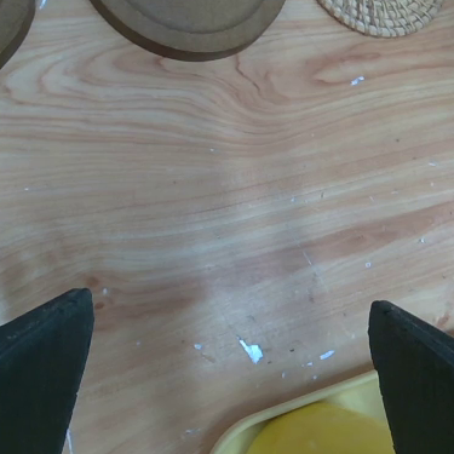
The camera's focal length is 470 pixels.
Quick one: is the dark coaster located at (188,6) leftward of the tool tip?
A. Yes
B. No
A
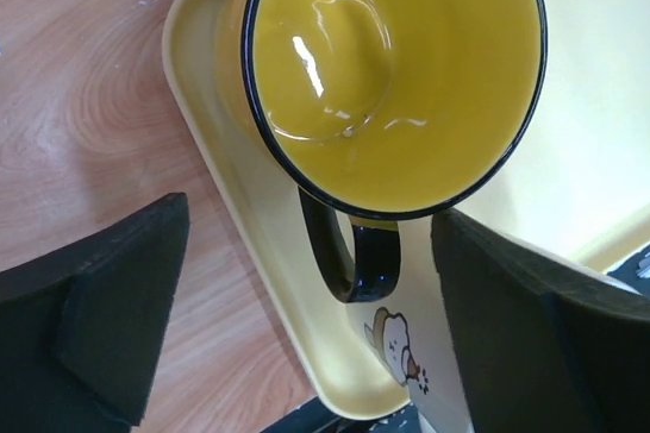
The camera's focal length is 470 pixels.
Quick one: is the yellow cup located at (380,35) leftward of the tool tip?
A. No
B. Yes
A
